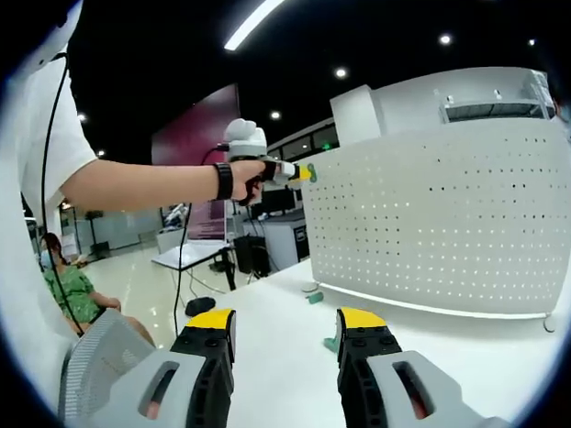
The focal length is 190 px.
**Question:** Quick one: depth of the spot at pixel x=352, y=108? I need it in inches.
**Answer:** 97.1 inches

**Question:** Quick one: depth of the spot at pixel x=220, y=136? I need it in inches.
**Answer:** 26.2 inches

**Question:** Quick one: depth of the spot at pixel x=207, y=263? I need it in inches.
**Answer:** 137.5 inches

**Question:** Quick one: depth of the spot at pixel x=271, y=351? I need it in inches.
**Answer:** 11.6 inches

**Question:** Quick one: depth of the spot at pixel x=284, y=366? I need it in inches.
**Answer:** 9.9 inches

